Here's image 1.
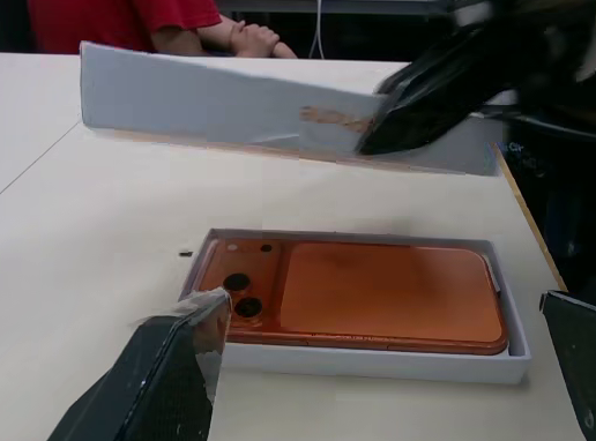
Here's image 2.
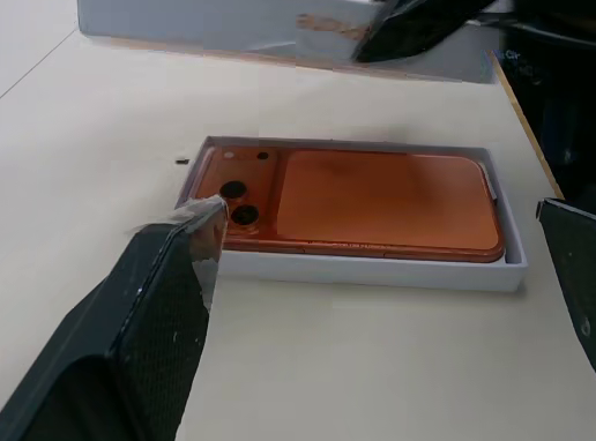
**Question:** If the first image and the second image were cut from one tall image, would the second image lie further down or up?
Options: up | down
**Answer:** down

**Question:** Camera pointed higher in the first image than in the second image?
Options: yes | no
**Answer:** yes

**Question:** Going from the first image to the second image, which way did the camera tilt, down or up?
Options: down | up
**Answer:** down

